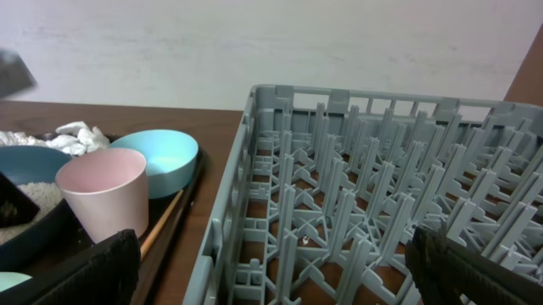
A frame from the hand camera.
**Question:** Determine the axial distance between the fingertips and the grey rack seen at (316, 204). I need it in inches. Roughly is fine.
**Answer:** 8in

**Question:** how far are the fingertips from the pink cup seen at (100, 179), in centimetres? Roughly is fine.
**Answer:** 26cm

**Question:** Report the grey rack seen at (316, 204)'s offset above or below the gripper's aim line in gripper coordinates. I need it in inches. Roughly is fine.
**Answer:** 5in down

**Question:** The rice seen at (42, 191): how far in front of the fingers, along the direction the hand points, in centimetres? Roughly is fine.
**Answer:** 21cm

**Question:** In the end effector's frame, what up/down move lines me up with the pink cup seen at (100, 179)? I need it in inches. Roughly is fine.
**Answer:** 3in down

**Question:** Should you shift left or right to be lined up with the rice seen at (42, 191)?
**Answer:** left

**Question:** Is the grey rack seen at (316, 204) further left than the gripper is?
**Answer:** nope

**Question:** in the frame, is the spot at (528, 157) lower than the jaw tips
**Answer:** nope

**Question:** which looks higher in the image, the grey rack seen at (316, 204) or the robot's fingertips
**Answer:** the grey rack seen at (316, 204)

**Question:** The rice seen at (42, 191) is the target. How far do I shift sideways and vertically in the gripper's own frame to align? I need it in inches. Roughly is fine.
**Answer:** 11in left / 4in down

